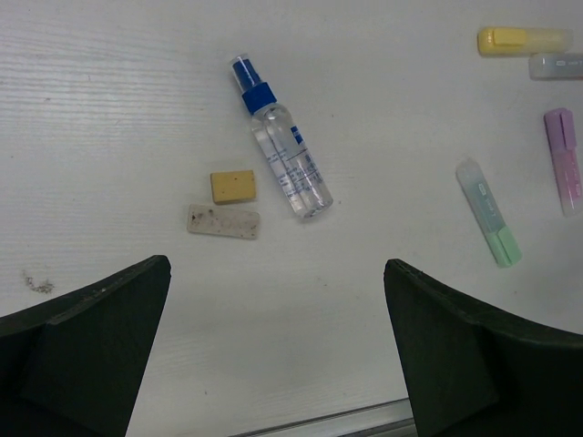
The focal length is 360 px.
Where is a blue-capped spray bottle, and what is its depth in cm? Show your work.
Pixel: (283, 155)
Endpoints: (237, 58), (317, 212)
Apparent size = sqrt((317 - 237)^2 + (212 - 58)^2) = 174 px
Real size: about 12.9 cm
Distance = focal length * real size / apparent size = 360 * 12.9 / 174 = 26.7 cm
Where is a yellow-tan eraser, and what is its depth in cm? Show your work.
Pixel: (234, 187)
Endpoints: (212, 189), (256, 185)
Apparent size = sqrt((256 - 212)^2 + (189 - 185)^2) = 44 px
Real size: about 3.4 cm
Distance = focal length * real size / apparent size = 360 * 3.4 / 44 = 27.8 cm
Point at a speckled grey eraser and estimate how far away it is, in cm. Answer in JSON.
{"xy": [225, 221], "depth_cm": 27.3}
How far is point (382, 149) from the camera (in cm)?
32.1
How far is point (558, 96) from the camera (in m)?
0.384
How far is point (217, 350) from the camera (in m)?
0.287
